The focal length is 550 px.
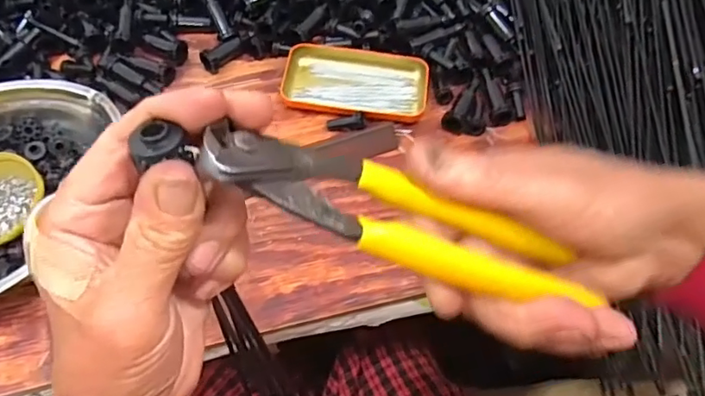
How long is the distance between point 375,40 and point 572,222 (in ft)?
1.350

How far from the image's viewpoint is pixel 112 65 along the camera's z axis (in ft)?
1.837

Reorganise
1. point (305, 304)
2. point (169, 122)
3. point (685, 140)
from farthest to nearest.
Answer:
point (685, 140) > point (305, 304) > point (169, 122)

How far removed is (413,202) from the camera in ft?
0.709

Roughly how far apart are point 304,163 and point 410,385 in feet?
1.646

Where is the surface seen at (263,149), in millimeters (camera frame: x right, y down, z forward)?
(-31, -17, 188)

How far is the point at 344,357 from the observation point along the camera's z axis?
0.652m

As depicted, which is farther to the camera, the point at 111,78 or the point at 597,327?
the point at 111,78

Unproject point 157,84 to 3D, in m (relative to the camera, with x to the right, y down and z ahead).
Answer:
(-0.202, -0.118, 0.557)

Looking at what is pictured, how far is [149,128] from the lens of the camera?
0.179 meters

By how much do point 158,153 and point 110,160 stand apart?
0.99 inches

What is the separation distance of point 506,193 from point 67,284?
0.535 feet

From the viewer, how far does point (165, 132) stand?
181 millimetres

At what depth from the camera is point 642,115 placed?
0.535m

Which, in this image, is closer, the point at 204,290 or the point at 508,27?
the point at 204,290

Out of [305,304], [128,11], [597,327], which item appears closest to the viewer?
[597,327]

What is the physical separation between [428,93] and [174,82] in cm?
26.7

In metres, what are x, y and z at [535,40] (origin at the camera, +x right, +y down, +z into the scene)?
(0.194, -0.169, 0.591)

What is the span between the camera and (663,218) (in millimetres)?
227

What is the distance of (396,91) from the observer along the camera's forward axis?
56.7cm

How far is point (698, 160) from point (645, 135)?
0.049 meters

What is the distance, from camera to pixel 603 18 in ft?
1.932

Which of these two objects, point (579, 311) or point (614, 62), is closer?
point (579, 311)
